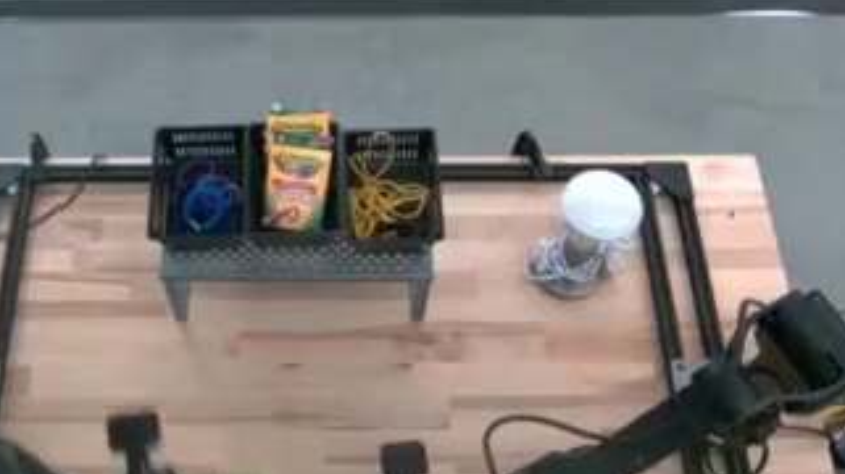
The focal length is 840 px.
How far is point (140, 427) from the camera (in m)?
0.76
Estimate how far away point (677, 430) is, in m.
0.69
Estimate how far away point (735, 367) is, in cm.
66.4
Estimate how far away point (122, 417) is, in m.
0.77
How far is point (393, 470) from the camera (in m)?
0.84
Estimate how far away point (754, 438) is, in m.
0.90
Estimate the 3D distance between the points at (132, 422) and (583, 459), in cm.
40.5
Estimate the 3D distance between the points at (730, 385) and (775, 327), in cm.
6.7
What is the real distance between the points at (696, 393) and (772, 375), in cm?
12.6
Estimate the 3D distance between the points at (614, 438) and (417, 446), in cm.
21.4
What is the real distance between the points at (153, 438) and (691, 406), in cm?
46.1
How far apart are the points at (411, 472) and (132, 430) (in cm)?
28.4
